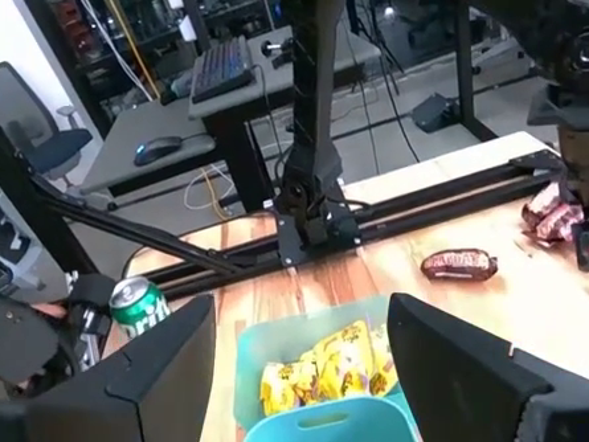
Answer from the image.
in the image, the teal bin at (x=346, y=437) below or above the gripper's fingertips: Below.
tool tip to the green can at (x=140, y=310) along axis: 36 centimeters.
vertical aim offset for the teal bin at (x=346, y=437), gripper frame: Down: 25 centimeters.
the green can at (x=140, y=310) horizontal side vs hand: Left.
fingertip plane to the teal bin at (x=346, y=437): 21 centimeters.
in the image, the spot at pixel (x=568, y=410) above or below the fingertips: Below.
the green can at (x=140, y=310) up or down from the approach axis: Down.
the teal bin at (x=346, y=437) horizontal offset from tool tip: Right: 6 centimeters.
